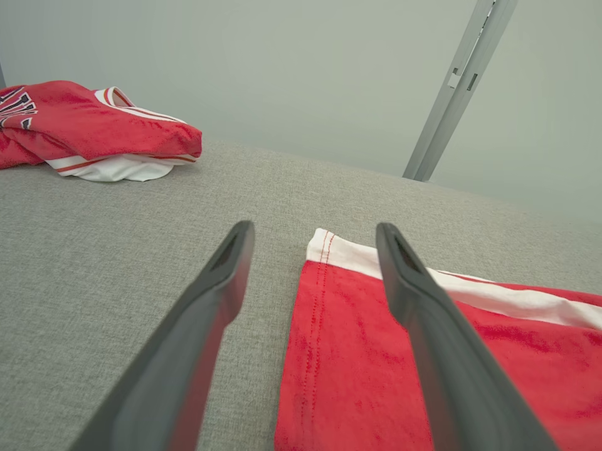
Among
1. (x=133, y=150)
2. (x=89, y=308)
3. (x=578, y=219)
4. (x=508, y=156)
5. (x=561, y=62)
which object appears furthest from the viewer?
(x=508, y=156)

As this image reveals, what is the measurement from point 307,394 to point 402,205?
10.10 inches

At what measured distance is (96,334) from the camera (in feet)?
0.576

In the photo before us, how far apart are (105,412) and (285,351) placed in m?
0.146

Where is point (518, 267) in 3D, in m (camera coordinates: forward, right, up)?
(0.307, 0.221, -0.042)

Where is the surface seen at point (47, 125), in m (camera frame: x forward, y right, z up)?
(0.260, -0.223, 0.088)

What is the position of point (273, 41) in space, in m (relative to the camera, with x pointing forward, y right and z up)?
(0.594, -0.054, 0.368)

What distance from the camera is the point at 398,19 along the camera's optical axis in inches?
22.10

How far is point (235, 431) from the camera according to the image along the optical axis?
15.5 centimetres

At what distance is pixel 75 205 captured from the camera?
253mm

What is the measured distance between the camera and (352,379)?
0.173m

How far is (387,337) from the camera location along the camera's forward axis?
0.192 m

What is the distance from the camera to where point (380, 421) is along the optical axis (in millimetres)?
158

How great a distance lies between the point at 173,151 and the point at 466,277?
296 millimetres

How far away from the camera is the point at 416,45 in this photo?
0.586 metres

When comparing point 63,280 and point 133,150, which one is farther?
point 133,150

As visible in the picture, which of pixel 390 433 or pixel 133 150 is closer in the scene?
pixel 390 433

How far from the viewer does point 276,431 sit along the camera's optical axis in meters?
0.148

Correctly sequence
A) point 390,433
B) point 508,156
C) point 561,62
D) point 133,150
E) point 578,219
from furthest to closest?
1. point 508,156
2. point 561,62
3. point 578,219
4. point 133,150
5. point 390,433

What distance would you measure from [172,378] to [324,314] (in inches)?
5.83

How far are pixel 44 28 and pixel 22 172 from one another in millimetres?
551

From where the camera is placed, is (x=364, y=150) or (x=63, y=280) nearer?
(x=63, y=280)

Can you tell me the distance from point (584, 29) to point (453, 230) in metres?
0.582
